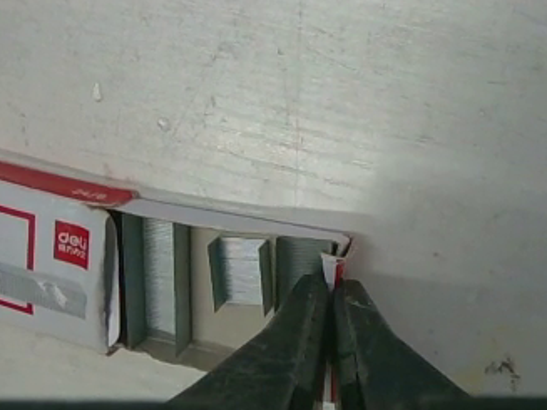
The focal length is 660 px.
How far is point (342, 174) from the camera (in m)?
0.143
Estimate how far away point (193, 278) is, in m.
0.158
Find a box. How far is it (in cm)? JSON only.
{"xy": [81, 260], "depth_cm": 15.4}
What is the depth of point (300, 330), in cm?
10.8
